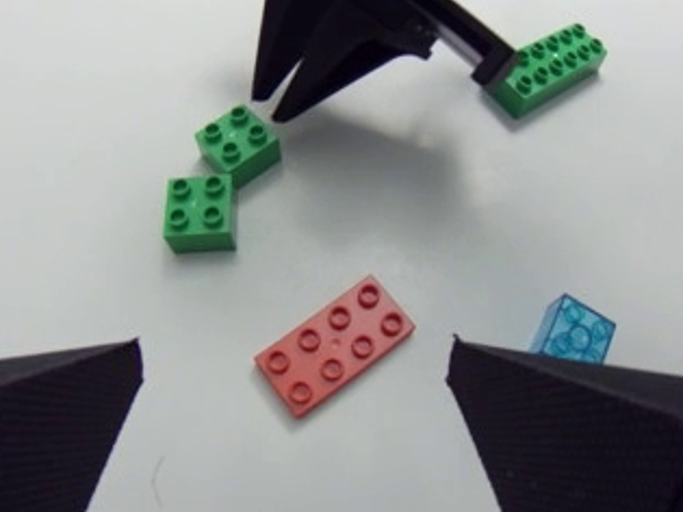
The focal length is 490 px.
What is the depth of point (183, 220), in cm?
21.8
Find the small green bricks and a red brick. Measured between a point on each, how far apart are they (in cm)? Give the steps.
Small green bricks: at (217, 187), depth ≈ 22.4 cm
Red brick: at (332, 343), depth ≈ 20.0 cm
Offset across the image ≈ 8.4 cm
Depth offset = 22.4 - 20.0 = 2.4 cm
Distance = √(offset across the image² + depth offset²) = √(8.4² + 2.4²) = 8.7 cm
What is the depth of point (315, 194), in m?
0.24
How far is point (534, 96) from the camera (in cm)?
25.0
